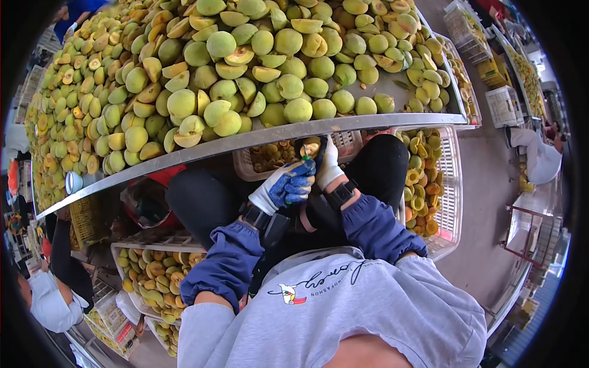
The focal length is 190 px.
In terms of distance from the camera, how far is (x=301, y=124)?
1.073ft

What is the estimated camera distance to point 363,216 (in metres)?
0.335

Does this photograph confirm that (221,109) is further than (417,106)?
No

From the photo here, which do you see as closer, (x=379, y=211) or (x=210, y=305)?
(x=210, y=305)

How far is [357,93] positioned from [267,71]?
21.2cm

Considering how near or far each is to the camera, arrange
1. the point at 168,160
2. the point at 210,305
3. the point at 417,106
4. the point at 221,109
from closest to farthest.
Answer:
the point at 210,305 < the point at 221,109 < the point at 168,160 < the point at 417,106

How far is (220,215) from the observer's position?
36.6cm

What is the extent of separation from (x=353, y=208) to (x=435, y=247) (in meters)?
0.604

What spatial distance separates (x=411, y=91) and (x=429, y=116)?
0.365ft

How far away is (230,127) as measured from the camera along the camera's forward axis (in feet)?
1.041

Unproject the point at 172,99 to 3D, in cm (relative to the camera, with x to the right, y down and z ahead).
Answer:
(-20.8, -15.5, 26.7)

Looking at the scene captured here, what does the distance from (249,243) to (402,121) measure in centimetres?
40.8

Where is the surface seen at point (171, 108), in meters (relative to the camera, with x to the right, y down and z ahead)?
(-0.210, -0.139, 0.273)

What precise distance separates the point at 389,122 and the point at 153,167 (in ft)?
1.639

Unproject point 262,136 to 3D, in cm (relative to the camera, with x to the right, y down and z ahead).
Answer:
(-4.5, -8.8, 32.6)

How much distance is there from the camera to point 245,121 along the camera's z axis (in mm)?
355

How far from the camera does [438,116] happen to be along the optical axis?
0.341m

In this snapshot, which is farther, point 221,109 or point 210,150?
point 210,150

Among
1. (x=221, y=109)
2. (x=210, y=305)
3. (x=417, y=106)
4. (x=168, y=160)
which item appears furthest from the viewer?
(x=417, y=106)

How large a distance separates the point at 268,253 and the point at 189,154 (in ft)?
0.837

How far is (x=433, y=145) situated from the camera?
56.9 cm

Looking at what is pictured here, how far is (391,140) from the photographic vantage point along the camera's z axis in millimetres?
419

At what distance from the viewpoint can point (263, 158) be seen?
2.401 ft
